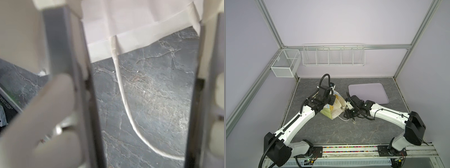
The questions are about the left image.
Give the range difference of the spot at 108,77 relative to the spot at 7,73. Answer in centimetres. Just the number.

-12.8

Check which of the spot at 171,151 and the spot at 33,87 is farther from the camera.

spot at 33,87

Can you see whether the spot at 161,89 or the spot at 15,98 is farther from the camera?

spot at 15,98

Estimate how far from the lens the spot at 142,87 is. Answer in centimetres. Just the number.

22.1

